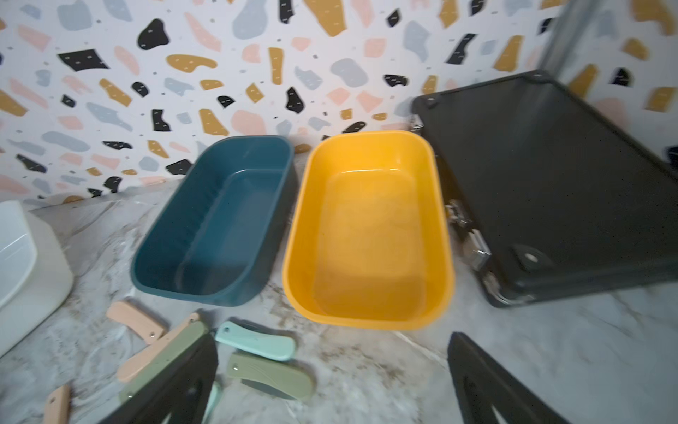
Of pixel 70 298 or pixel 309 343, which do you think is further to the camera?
pixel 70 298

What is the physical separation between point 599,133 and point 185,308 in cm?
53.9

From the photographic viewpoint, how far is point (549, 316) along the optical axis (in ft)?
0.784

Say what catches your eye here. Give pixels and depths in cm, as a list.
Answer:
- peach-pink knife (135, 321): 30.1 cm
- mint-blue knife (255, 345): 26.1 cm
- dark teal tub (220, 227): 36.8 cm
- mustard yellow tub (366, 235): 31.8 cm
- black latched case (550, 184): 25.2 cm
- sage green knife (269, 375): 24.3 cm

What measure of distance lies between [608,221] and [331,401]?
0.998 feet

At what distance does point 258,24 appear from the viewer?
31.9cm

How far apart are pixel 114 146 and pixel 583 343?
2.292 feet

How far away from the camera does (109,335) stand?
1.003 ft

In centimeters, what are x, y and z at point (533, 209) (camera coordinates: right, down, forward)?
(20.0, -0.1, 23.9)

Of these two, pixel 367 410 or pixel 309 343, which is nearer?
pixel 367 410

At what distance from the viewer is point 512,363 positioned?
0.224m

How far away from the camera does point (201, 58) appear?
342 millimetres

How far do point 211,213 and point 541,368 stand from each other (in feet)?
1.455

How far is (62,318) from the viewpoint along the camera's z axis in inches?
13.01

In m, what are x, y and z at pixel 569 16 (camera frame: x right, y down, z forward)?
(0.329, -0.253, 0.333)

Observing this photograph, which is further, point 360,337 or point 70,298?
point 70,298

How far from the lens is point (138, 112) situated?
1.278 feet

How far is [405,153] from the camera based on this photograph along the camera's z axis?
13.48 inches
